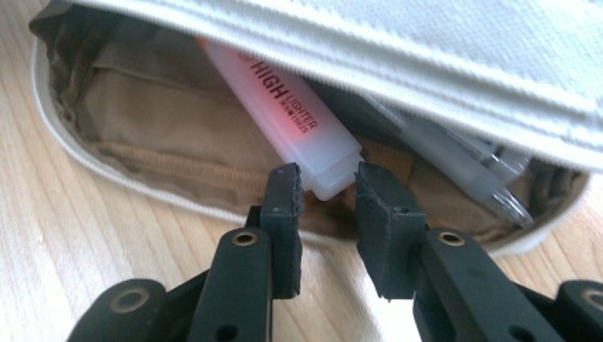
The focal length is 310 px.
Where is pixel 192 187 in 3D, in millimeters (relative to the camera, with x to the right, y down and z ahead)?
(-42, 7, 120)

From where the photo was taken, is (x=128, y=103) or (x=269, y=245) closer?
(x=269, y=245)

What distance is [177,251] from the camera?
0.119m

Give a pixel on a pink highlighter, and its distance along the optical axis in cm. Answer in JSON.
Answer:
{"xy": [285, 100], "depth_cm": 10.1}

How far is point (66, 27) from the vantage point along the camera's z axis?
13.5 cm

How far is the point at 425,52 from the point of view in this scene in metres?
0.069

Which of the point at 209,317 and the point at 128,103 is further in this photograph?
the point at 128,103

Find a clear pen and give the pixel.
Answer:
(462,160)

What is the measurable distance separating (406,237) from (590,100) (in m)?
0.048

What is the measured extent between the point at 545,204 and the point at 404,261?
7.7 cm

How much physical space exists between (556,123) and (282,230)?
0.066 m

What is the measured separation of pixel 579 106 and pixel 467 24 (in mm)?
29

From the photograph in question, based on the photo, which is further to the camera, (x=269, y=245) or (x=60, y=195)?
(x=60, y=195)

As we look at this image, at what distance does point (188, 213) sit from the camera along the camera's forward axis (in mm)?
125

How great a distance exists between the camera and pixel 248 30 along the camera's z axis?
78 mm

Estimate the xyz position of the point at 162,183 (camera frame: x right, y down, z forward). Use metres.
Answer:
(-0.053, 0.005, 0.119)

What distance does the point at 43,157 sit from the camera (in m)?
0.133

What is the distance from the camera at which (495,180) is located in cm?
11.3

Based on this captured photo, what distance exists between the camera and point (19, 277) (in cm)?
11.4
